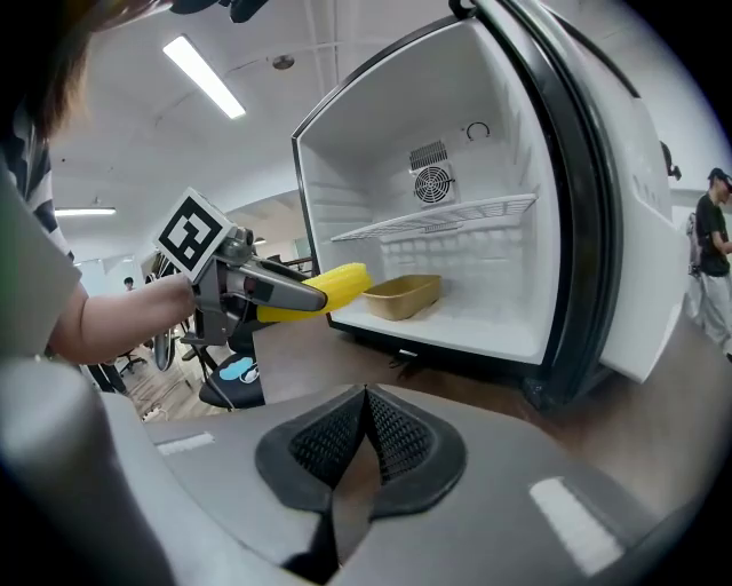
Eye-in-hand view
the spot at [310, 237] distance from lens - 35.4 cm
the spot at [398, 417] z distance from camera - 7.7 cm
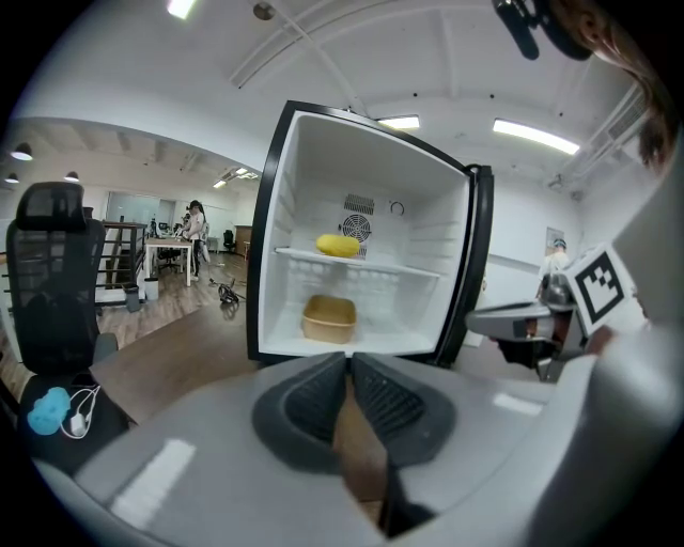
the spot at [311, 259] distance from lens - 45.0 cm
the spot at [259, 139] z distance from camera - 209.0 cm
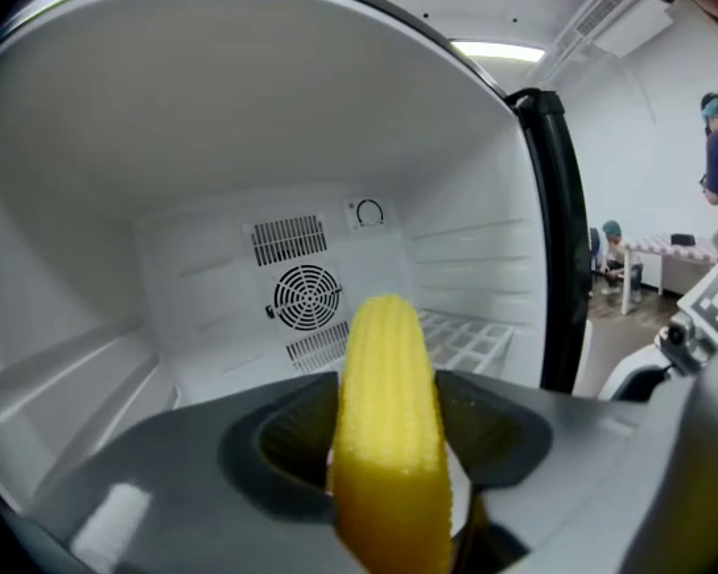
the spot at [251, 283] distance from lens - 22.3 cm
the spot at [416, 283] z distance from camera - 32.8 cm
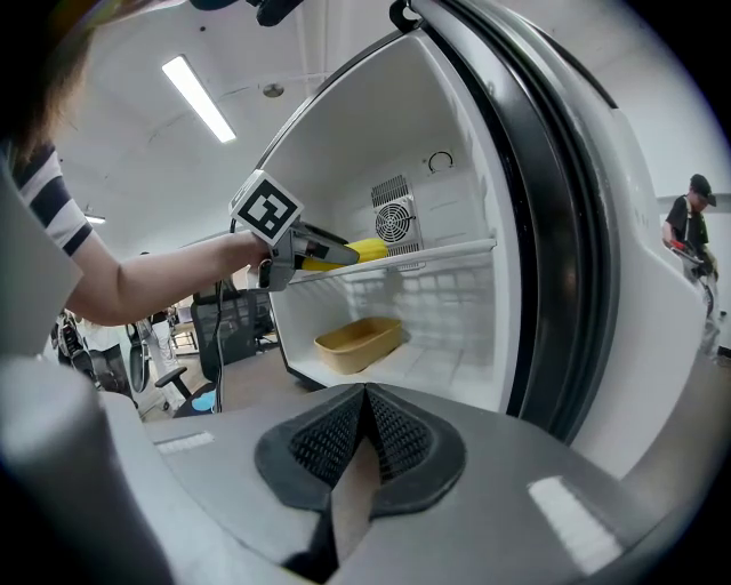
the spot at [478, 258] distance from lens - 26.8 cm
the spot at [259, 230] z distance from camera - 17.5 cm
